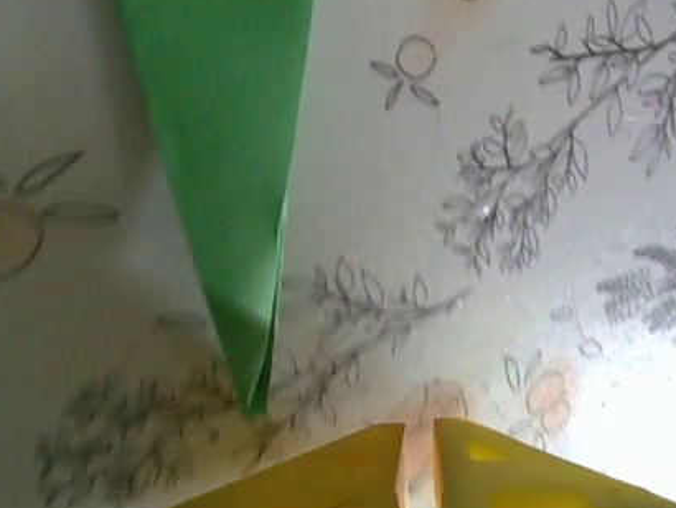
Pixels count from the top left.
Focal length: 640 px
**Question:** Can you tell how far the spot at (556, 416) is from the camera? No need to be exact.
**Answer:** 12 cm.

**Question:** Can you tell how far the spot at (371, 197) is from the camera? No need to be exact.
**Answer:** 9 cm.

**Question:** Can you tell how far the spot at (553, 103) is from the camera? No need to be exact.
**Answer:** 9 cm.

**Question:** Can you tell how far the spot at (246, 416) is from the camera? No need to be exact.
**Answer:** 9 cm.

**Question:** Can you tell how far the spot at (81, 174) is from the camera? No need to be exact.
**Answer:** 7 cm.

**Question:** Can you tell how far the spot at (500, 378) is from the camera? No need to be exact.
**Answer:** 11 cm.

